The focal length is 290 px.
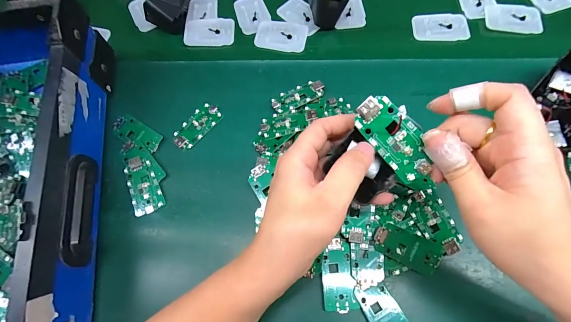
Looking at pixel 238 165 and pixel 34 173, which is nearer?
pixel 34 173

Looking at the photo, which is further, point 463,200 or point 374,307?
point 374,307

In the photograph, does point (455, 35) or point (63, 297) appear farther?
point (455, 35)

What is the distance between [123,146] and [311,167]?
24.8cm

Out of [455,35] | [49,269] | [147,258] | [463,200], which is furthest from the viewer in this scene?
[455,35]

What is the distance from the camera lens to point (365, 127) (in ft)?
0.66

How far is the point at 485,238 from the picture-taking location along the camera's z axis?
0.17m

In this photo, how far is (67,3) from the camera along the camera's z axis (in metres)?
0.30

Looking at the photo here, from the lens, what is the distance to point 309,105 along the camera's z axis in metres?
0.34

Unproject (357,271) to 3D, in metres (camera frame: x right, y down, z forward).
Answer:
(0.067, 0.103, 0.271)

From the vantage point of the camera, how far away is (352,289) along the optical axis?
266 mm

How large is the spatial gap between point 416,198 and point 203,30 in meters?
0.35

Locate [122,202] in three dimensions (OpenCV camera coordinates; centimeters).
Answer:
(-17.6, 4.4, 31.2)

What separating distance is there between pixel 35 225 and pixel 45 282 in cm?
4.6

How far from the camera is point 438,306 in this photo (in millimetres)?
264

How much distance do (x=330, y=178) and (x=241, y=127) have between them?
18.6cm

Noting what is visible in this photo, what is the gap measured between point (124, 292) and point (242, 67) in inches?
11.34

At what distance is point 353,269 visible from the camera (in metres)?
0.27

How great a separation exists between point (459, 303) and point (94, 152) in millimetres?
394

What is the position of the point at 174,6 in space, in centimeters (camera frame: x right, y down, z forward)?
(-15.2, -21.1, 39.7)

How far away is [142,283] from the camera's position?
0.960 feet

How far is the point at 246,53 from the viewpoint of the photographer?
1.282 ft

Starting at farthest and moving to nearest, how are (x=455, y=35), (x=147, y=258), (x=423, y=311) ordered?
(x=455, y=35) > (x=147, y=258) > (x=423, y=311)
